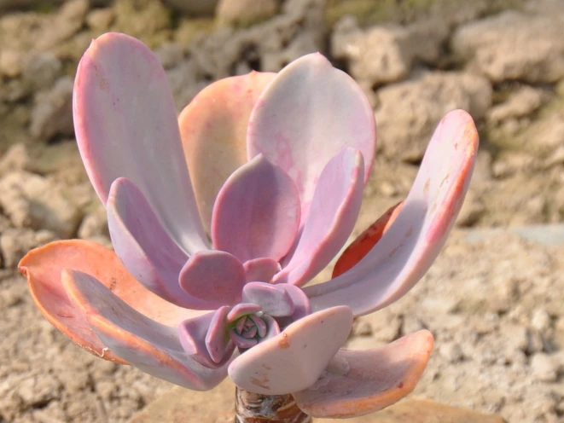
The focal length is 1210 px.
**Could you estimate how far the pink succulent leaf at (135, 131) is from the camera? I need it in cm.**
It's 26.1 cm away.

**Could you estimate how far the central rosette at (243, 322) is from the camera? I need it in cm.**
It's 23.8 cm away.

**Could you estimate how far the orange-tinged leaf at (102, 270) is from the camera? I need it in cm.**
It's 26.8 cm away.

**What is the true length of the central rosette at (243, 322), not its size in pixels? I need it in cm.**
Around 2.6 cm, longest side.

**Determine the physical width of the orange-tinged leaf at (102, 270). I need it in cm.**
It's about 2.1 cm across.

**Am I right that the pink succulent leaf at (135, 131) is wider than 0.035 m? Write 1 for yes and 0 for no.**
0

